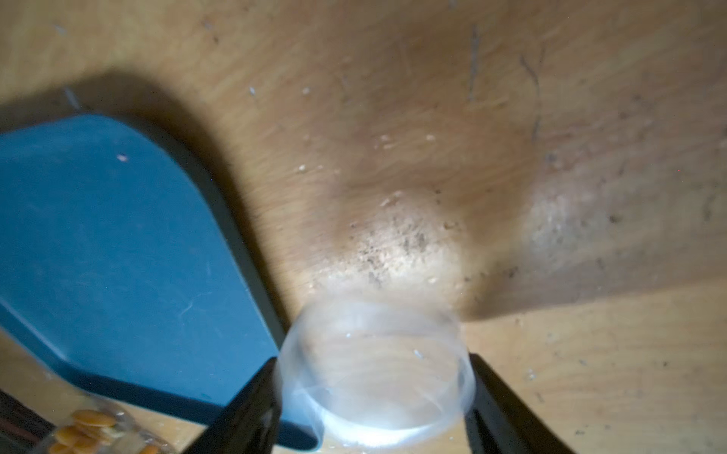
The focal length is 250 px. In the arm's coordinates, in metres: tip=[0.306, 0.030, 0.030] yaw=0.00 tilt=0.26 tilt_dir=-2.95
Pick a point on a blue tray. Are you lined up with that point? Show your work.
Blue tray: pixel (134, 301)
Spot straight below the gripper: (382, 318)
Offset right in the image ≈ -0.162 m
Offset up in the image ≈ -0.029 m, after correcting for the viewing angle (in raw pixels, the point is above the landing spot)
Image right, in the arm's axes = (cos(yaw), sin(yaw)) = (cos(0.00), sin(0.00)) = (1.000, 0.000)
Image up, in the arm's axes = (-sin(yaw), cos(yaw)) = (0.000, 1.000)
Move = offset right · image right + offset up · image up = -0.162 · (1.000, 0.000) + (-0.029) · (0.000, 1.000) = (-0.162, -0.029) m
New position = tip + move = (0.306, 0.030) + (-0.162, -0.029) = (0.144, 0.001) m
Distance to move = √((-0.162)² + (-0.029)²) = 0.165 m
Lined up (within 0.02 m)? 0.165 ≥ 0.02, so no
